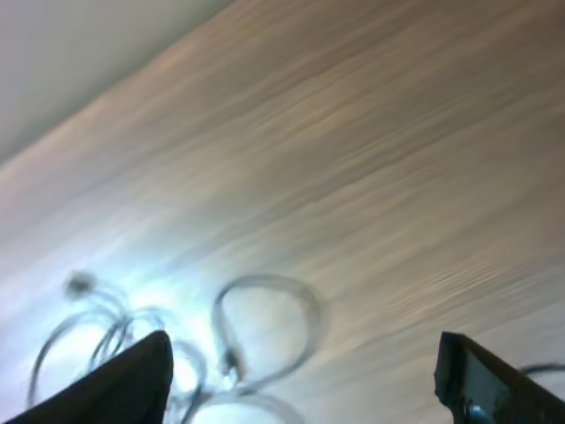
Question: Identify whichever of the spot at pixel (67,284) and the spot at pixel (281,165) lies farther from the camera.
Options: the spot at pixel (67,284) | the spot at pixel (281,165)
Answer: the spot at pixel (67,284)

Question: Identify whichever of the spot at pixel (233,108) and the spot at pixel (400,147) lies farther from the camera.
Options: the spot at pixel (233,108) | the spot at pixel (400,147)
Answer: the spot at pixel (233,108)

Question: How far is the spot at pixel (281,165) to the spot at pixel (496,20)?
Options: 0.246 metres | 0.497 metres
Answer: 0.246 metres

Question: Say how far the spot at pixel (214,147) is from the spot at pixel (385,22).
Options: 0.356 metres | 0.218 metres | 0.954 metres | 0.583 metres
Answer: 0.218 metres

